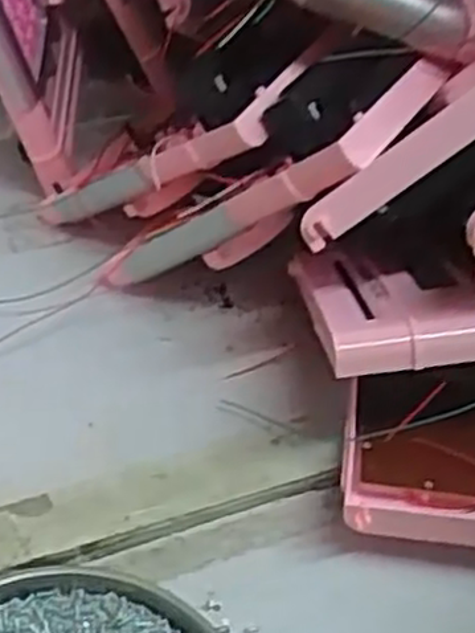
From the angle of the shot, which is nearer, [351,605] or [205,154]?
[351,605]

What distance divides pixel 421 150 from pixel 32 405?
20.5 centimetres

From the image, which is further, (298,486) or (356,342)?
(298,486)

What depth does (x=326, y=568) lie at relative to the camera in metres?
0.39

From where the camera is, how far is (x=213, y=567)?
389 millimetres

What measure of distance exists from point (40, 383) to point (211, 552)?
0.12m

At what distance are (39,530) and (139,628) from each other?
2.59 inches

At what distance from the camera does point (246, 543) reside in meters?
0.40

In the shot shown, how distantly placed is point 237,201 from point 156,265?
0.07 m

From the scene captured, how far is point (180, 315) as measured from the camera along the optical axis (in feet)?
1.61

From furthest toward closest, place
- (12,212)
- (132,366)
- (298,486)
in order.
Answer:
(12,212) > (132,366) > (298,486)

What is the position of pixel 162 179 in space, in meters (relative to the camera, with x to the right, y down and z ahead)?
(-0.037, -0.066, 0.469)

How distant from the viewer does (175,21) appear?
1.643 feet

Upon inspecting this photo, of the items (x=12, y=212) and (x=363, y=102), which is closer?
(x=363, y=102)

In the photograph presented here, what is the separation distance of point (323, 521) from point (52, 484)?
119 millimetres

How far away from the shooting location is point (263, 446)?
42.7 cm

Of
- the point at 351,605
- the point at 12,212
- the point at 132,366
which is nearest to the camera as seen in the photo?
the point at 351,605

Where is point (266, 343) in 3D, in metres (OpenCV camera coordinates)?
(0.014, 0.014, 0.479)

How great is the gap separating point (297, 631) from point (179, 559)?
0.06 m

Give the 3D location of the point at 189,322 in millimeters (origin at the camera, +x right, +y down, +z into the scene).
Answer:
(-25, 3, 489)

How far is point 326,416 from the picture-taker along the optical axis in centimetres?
44.3

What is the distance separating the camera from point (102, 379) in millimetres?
453

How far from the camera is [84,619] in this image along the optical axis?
0.35 meters
